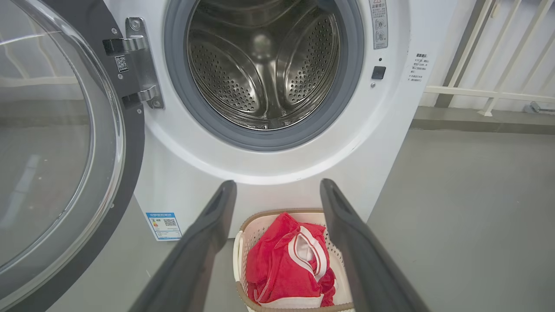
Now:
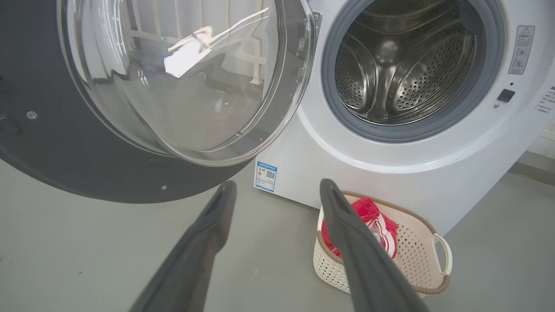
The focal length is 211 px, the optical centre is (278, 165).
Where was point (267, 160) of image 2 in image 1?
[157, 208]
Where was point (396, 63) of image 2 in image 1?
[274, 57]
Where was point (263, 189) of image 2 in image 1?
[170, 239]
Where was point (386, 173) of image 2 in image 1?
[295, 181]
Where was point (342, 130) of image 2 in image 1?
[231, 149]
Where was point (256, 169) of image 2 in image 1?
[150, 222]
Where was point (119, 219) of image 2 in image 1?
out of view
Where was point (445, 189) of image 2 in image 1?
[353, 179]
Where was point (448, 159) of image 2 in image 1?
[347, 149]
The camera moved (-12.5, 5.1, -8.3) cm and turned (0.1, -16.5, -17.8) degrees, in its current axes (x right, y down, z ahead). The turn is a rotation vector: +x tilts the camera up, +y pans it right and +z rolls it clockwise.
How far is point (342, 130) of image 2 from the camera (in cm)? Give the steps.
In image 1: (231, 149)
Lens distortion: small
Without the rotation = (231, 149) rotated by (-0.1, 16.5, 17.8) degrees = (299, 146)
Parallax in x = 299 − 342 = -43 px
Pixels from centre = 299 − 278 = 21 px
Depth = (focal length × move right − pixels from centre × move ahead) ÷ parallax = (211 × (-12.5) − 21 × (-8.3)) ÷ (-43) = (-2637.5 − (-174.3)) ÷ (-43) = -2463.2 ÷ (-43) = 57.3 cm
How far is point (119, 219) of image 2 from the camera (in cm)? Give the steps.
In image 1: out of view, so can't triangulate
Estimated depth ≈ 55.9 cm
